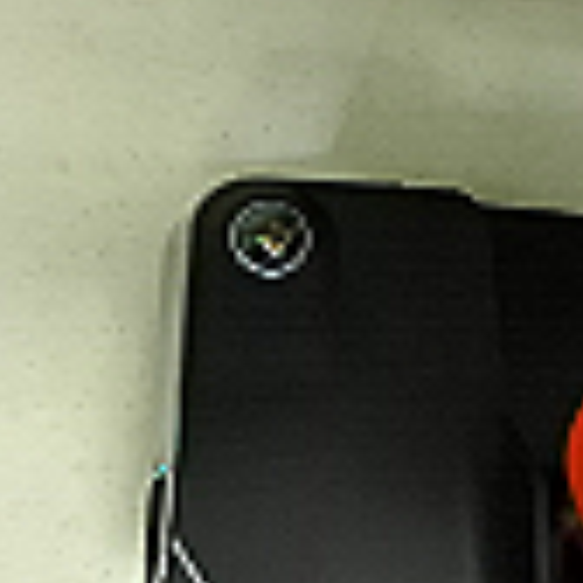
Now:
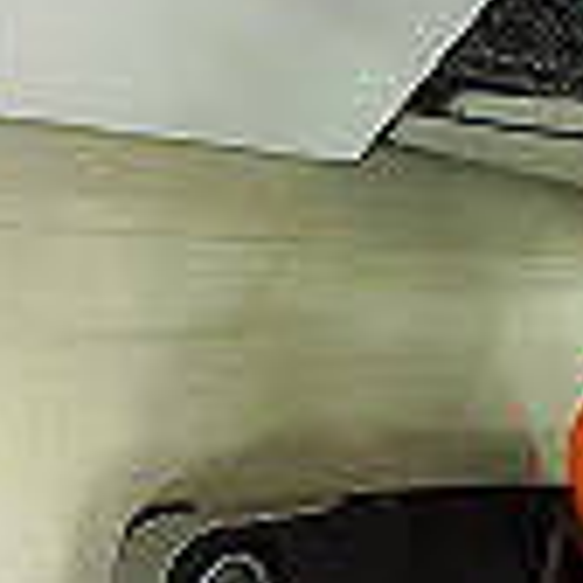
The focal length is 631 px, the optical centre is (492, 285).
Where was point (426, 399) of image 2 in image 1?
[531, 163]
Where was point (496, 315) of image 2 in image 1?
out of view
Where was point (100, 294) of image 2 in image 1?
[166, 18]
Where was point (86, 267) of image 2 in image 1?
out of view
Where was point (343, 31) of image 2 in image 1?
out of view
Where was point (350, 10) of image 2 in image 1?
out of view
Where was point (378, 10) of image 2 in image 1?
out of view
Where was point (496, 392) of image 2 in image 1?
out of view
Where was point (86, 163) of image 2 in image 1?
out of view
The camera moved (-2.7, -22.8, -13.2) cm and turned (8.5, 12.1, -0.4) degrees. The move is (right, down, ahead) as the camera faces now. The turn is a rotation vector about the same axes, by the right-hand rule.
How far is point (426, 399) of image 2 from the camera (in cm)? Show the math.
Match in image 1: (531, 163)
Lens distortion: small
Without the rotation = (531, 163) rotated by (-8.5, -12.1, 0.4) degrees = (398, 258)
Parallax in y = 258 − 399 = -141 px
Pixels from centre = 258 − 285 = -27 px
Depth = (focal length × move down − pixels from centre × move ahead) / parallax = (631 × (-22.8) − (-27) × (-13.2)) / (-141) = (-14386.8 − 356.4) / (-141) = -14743.2 / (-141) = 104.6 cm
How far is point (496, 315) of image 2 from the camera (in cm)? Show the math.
Match in image 1: out of view, so can't triangulate
Estimated depth ≈ 118.2 cm
